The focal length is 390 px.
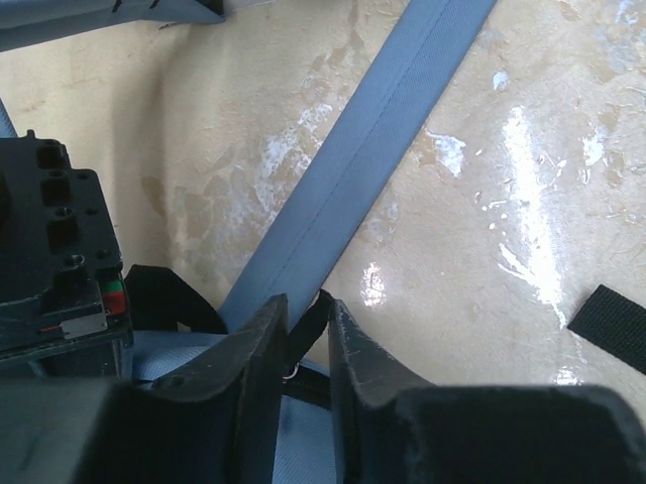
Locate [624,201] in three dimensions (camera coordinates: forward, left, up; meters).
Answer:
(0.187, -0.141, 0.021)

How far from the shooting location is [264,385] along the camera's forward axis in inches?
4.28

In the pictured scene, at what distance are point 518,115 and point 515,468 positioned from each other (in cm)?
21.4

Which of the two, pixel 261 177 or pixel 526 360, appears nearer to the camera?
pixel 526 360

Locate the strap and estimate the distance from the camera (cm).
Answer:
(373, 151), 22.0 cm

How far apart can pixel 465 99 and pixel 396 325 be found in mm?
129

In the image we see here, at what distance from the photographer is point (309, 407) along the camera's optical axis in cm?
20.9

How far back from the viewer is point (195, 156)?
25.6 cm

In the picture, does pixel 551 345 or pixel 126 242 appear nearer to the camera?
pixel 551 345

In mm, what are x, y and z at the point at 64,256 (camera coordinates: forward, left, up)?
(94, 64, -3)

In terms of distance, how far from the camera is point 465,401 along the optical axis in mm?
32

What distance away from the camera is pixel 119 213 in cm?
26.6

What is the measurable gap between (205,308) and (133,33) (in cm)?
21.7

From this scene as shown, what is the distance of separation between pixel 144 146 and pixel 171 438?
0.263m

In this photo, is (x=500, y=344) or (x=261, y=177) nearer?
(x=500, y=344)

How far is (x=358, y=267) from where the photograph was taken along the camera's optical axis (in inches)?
8.52

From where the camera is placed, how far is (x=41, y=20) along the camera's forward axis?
191 millimetres

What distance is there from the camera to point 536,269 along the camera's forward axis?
0.192m
